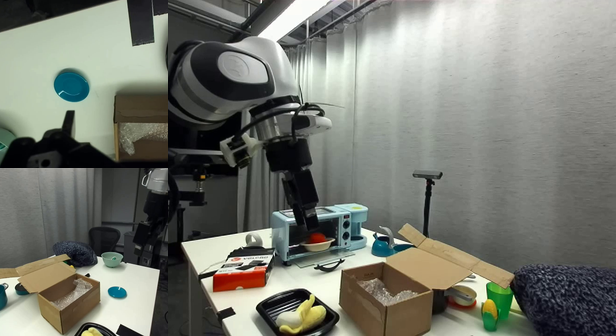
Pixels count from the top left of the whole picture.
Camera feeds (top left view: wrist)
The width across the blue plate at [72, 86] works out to 10.0 cm.
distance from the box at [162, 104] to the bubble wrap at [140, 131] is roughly 9.4 cm
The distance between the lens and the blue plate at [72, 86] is 52.2 cm.
